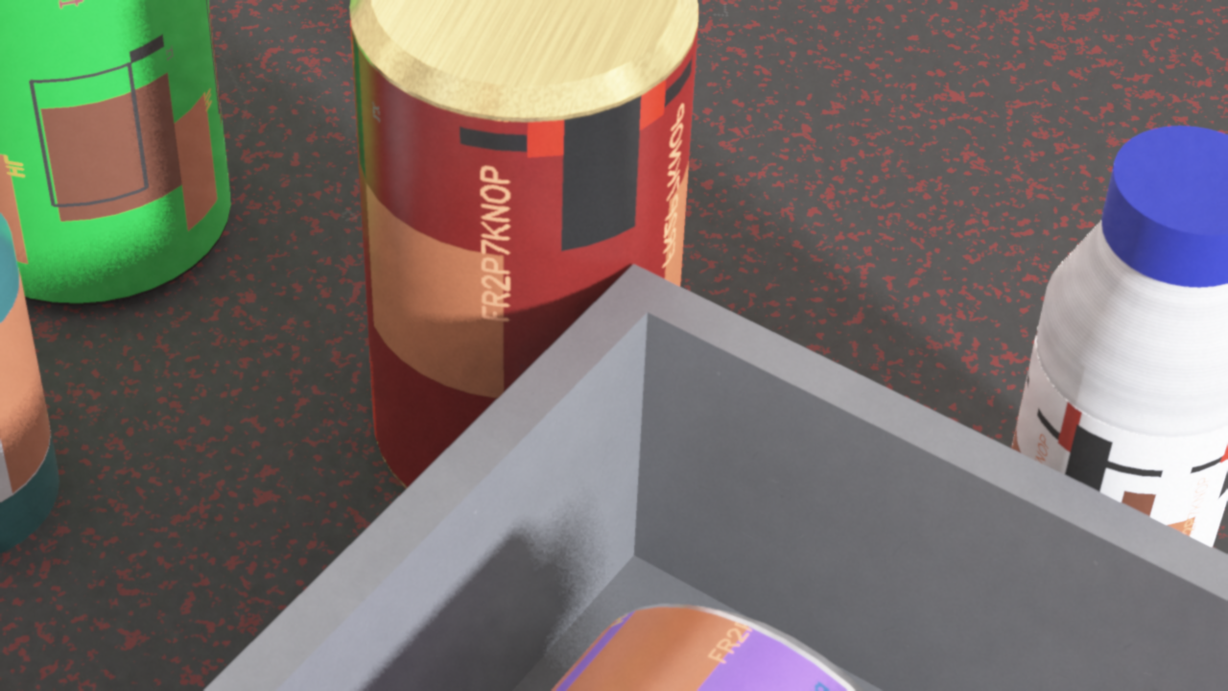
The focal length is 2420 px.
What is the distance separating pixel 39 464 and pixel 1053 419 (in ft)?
0.690

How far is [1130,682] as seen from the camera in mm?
445

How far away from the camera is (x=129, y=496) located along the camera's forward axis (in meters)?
0.526

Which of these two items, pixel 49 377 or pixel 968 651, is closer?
pixel 968 651

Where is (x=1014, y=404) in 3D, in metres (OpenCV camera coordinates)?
(0.091, 0.013, 0.553)

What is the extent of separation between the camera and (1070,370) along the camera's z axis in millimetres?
458

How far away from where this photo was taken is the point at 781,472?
468mm

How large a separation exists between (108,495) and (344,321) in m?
0.072

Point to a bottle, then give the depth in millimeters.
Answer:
[1143, 339], 446 millimeters

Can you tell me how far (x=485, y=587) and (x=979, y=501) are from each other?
0.304 ft

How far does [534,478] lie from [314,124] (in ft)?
0.634

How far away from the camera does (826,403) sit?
0.448 m

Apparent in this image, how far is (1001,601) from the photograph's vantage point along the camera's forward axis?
45.2cm

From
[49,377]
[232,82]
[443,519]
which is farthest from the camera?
[232,82]

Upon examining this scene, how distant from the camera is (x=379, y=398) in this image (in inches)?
20.34

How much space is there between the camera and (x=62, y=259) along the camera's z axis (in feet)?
1.806

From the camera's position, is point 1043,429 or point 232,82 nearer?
point 1043,429

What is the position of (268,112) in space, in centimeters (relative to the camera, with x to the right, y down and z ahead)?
(-8.8, -5.9, 61.8)
